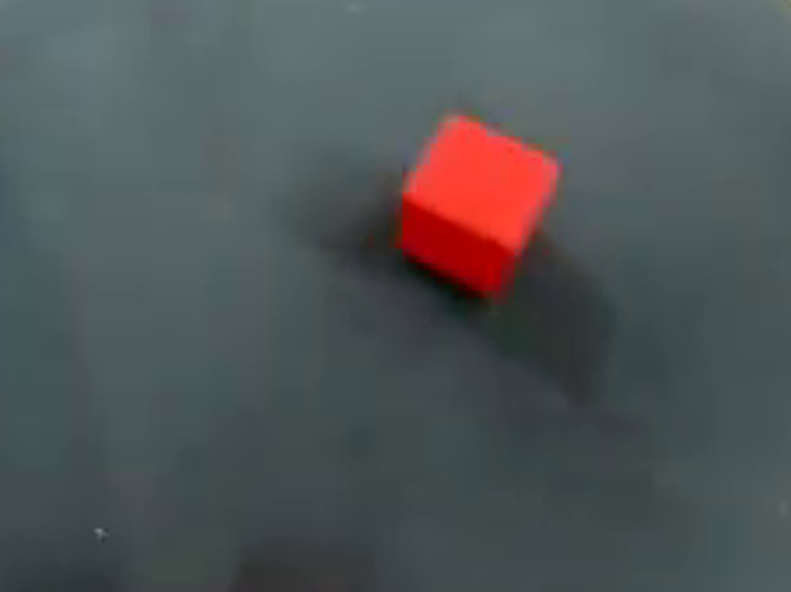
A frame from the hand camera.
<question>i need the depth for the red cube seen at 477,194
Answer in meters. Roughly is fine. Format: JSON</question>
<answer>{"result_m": 0.17}</answer>
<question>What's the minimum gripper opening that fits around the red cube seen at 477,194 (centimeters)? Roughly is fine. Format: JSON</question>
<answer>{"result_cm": 3}</answer>
